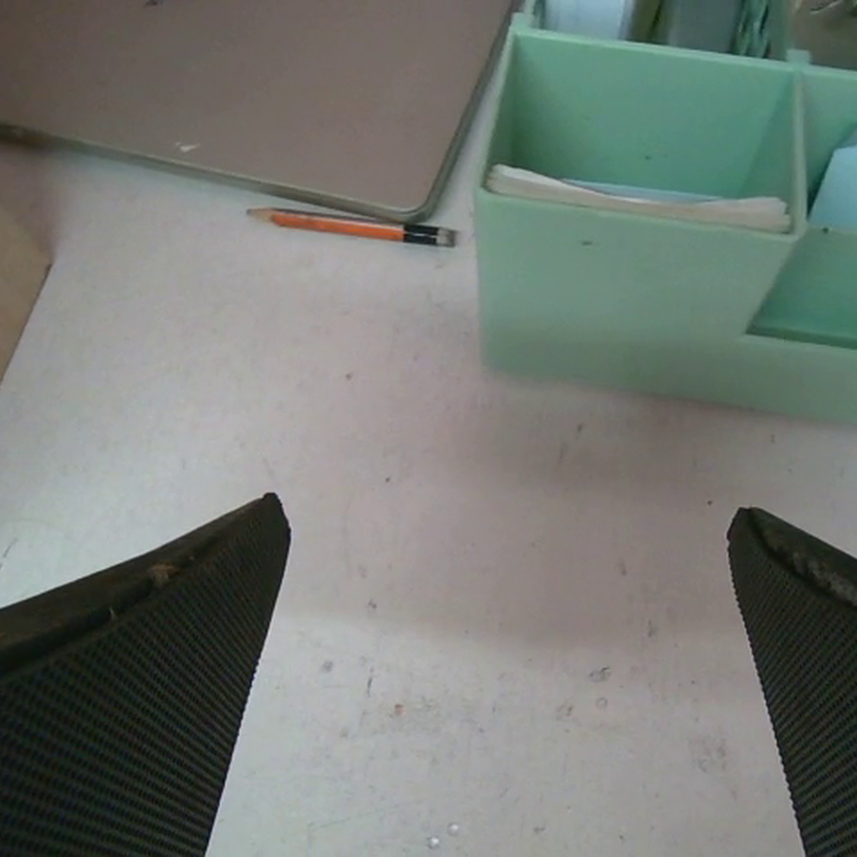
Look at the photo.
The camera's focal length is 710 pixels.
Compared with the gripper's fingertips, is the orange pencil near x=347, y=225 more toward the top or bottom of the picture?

top

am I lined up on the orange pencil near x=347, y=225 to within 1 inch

no

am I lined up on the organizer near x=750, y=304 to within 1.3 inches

no

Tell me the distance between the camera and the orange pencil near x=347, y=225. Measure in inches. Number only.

11.1

